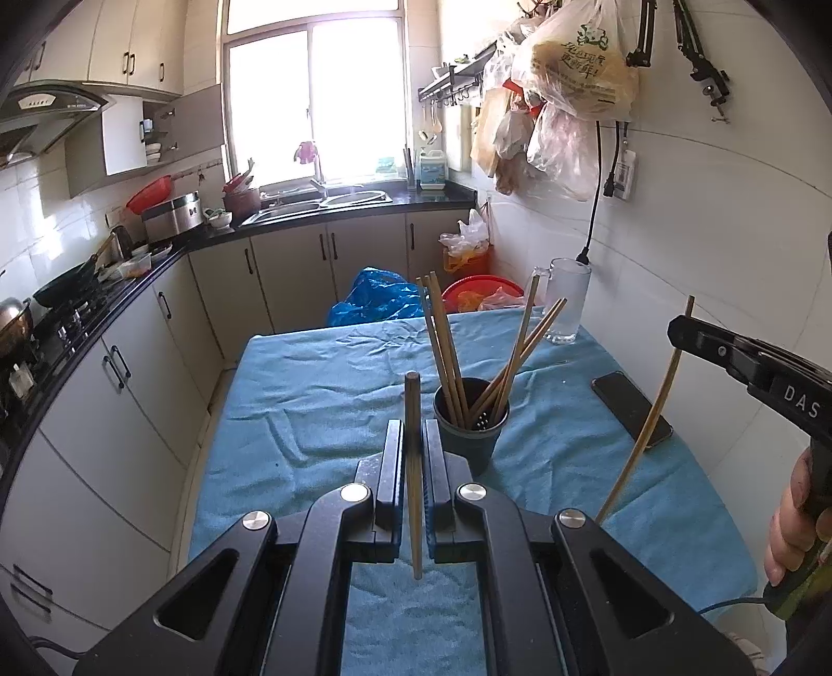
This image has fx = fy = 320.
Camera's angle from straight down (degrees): 56°
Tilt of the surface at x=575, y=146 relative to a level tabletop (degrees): 84°
